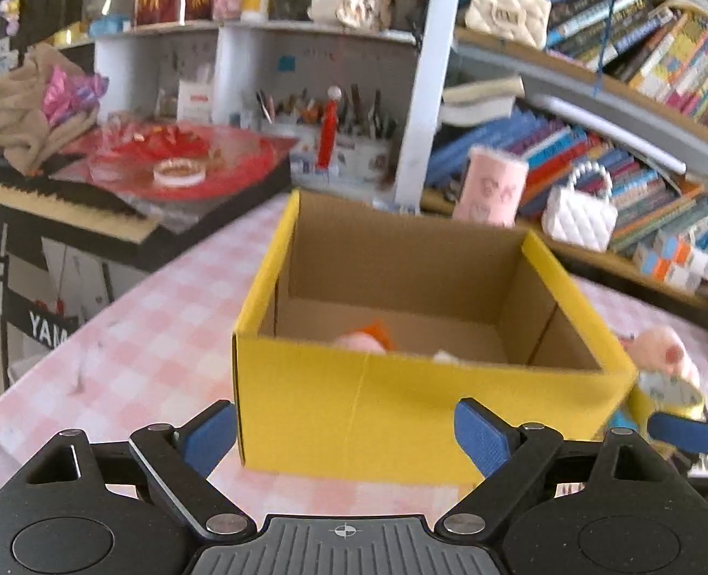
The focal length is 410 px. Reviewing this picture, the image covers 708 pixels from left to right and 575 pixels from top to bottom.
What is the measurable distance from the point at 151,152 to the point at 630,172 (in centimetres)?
81.7

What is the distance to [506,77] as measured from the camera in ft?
1.864

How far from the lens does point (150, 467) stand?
0.235 ft

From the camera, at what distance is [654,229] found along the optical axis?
58.3cm

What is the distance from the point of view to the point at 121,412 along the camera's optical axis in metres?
0.257

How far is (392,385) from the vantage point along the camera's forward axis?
0.199 metres

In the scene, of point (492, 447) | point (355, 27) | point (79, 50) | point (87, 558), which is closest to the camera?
point (87, 558)

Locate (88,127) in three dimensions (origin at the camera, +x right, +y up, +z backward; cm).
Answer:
(-60.1, 37.3, -72.7)

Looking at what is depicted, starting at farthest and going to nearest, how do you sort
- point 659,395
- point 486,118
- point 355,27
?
point 486,118, point 355,27, point 659,395

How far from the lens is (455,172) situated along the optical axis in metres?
0.666

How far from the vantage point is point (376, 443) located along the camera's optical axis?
226 millimetres

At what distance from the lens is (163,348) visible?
1.056 ft

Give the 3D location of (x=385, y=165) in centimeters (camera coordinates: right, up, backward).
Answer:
(6.3, 24.3, -78.0)

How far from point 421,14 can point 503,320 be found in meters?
0.459

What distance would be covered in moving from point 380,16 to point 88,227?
54.4cm

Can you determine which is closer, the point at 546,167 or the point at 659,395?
the point at 659,395

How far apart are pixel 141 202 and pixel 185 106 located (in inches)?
16.82

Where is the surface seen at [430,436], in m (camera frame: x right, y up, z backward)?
(0.045, -0.086, -0.222)

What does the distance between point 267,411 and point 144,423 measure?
11.6 cm

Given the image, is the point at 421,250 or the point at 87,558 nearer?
the point at 87,558

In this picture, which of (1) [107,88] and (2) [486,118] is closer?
(2) [486,118]

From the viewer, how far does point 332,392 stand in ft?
0.664

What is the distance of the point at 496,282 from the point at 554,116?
395mm
